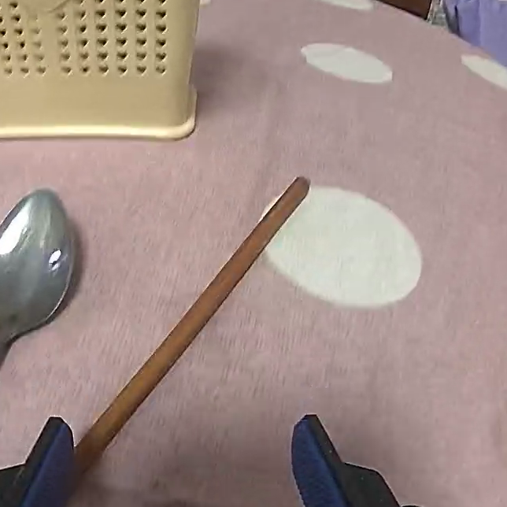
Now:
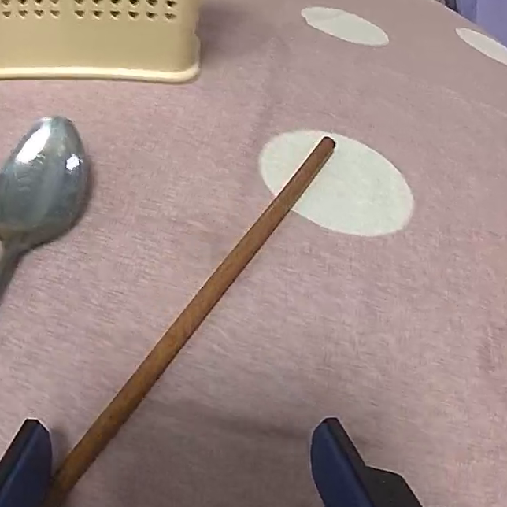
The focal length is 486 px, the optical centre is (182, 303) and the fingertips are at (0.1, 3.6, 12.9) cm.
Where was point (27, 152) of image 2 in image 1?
[13, 230]
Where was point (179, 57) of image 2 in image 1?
[173, 111]
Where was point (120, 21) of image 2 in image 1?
[109, 77]
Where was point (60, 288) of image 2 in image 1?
[48, 379]
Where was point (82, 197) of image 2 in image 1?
[70, 277]
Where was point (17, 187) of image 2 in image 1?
[2, 269]
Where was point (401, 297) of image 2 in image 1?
[407, 375]
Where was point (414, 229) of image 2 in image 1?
[422, 294]
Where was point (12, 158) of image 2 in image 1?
out of view
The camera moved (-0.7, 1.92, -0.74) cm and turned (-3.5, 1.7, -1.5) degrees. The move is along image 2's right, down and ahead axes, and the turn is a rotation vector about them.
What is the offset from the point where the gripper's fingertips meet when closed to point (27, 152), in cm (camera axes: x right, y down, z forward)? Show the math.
Same point in image 1: (13, 230)
Lens distortion: too large to triangulate
Depth ≈ 16.8 cm
Right of the camera ≈ -5.7 cm
Down from the camera ≈ -5.6 cm
Offset = (right, down, depth) − fingertips = (-5.7, -5.6, 16.8) − (0.1, 3.6, 12.9) = (-5.8, -9.2, 3.9) cm
Would closing now pinch that exact spot? no
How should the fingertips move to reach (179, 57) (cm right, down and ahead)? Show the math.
Same point in image 1: (173, 111)
Lens distortion: too large to triangulate
Depth ≈ 22.8 cm
Right of the camera ≈ -0.1 cm
Down from the camera ≈ -12.7 cm
Offset = (right, down, depth) − fingertips = (-0.1, -12.7, 22.8) − (0.1, 3.6, 12.9) = (-0.2, -16.3, 9.9) cm
Would closing now pinch that exact spot? no
